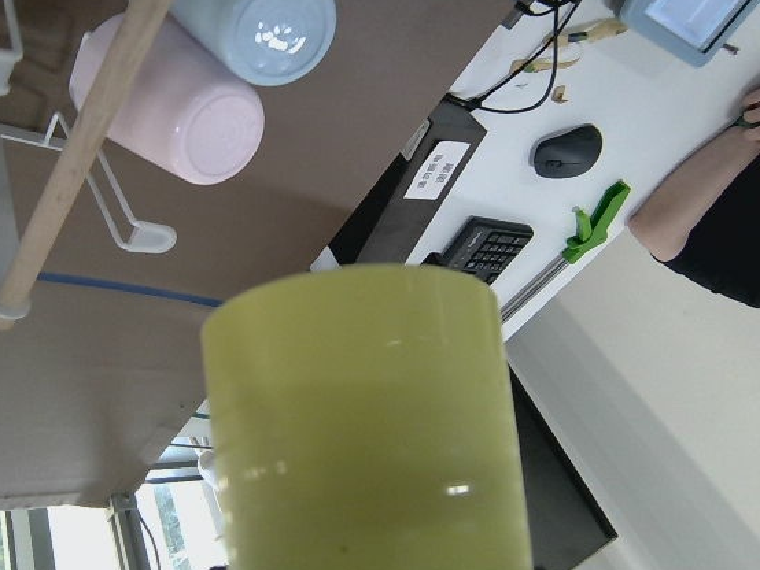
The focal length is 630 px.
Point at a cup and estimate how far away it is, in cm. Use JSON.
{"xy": [362, 399], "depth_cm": 12.5}
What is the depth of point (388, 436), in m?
0.124
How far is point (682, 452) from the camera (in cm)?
209.0
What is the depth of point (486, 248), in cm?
94.9
